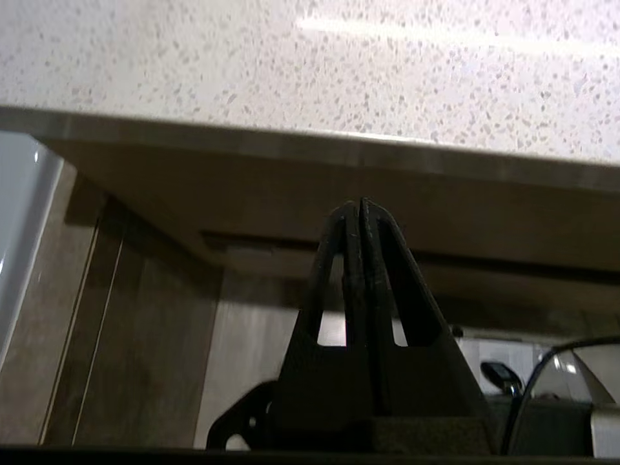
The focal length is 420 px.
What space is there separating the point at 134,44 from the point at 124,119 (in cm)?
4.9

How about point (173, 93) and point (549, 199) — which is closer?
point (173, 93)

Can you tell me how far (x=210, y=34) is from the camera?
0.828 feet

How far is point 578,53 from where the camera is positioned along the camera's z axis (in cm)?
23.6

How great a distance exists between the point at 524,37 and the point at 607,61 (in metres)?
0.048

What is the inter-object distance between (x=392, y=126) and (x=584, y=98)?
4.29 inches

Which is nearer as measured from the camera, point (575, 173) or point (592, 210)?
point (575, 173)

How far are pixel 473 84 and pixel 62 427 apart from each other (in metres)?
0.497

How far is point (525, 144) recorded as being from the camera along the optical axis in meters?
0.223

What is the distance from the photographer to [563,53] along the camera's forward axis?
0.777ft

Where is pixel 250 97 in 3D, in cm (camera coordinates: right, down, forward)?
(-3.3, -7.6, 23.9)

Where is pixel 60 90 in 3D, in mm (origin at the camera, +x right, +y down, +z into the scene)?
(-145, -83, 249)

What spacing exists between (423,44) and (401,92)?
35 mm

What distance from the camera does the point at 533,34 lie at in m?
0.242

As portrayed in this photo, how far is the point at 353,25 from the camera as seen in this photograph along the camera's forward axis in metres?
0.250

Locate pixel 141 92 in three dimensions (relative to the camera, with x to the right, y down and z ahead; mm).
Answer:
(-97, -80, 244)

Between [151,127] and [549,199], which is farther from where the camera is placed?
[549,199]

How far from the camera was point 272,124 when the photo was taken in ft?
0.768

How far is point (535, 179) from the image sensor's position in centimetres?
24.1

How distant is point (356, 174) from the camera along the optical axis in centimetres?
29.1

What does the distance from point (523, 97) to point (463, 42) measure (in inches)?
1.88
